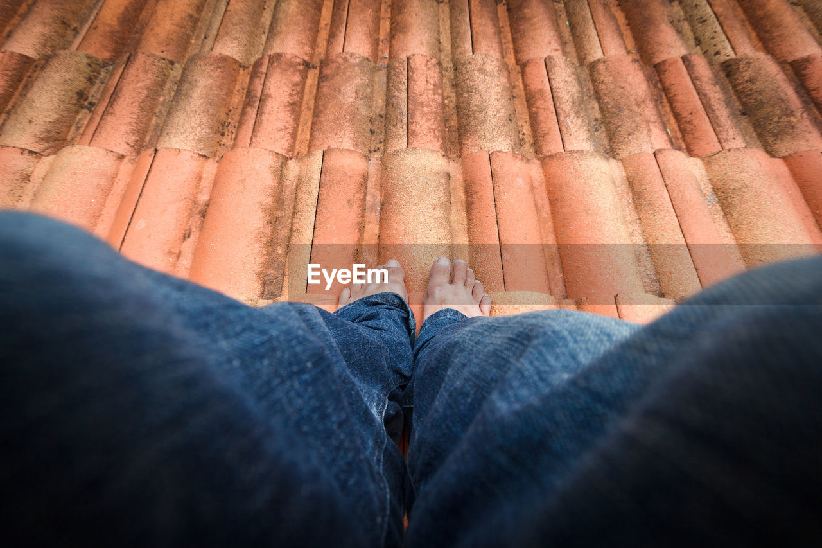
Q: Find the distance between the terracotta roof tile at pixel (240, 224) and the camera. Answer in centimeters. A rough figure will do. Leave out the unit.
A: 60
